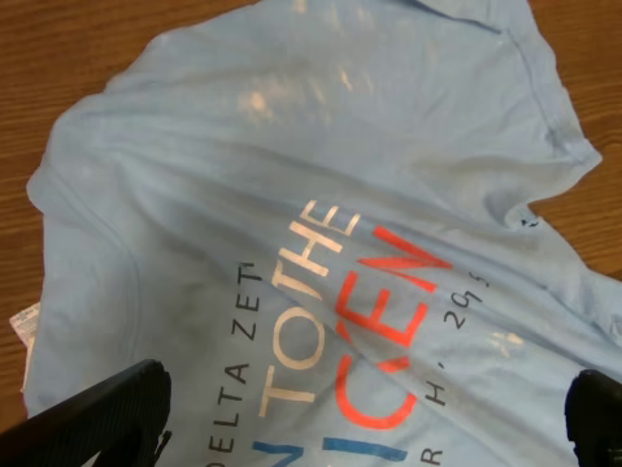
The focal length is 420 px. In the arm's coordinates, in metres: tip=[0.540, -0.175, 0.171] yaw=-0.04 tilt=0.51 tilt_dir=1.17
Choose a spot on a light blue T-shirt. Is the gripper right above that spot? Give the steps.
Light blue T-shirt: at (301, 249)
Where the gripper would land: (314, 294)
Offset right in the image ≈ -0.008 m
Offset up in the image ≈ 0.028 m
Image right, in the arm's axes = (cos(yaw), sin(yaw)) = (cos(-0.04), sin(-0.04)) = (0.999, -0.040)
Image up, in the arm's axes = (-sin(yaw), cos(yaw)) = (0.040, 0.999)
Move = offset right * image right + offset up * image up = -0.008 * (0.999, -0.040) + 0.028 * (0.040, 0.999) = (-0.007, 0.028) m
Target = tip + move = (0.540, -0.175) + (-0.007, 0.028) = (0.533, -0.147) m
Distance to move = sqrt((-0.007)^2 + 0.028^2) = 0.029 m
Lined up (within 0.02 m)? 0.029 >= 0.02, so no
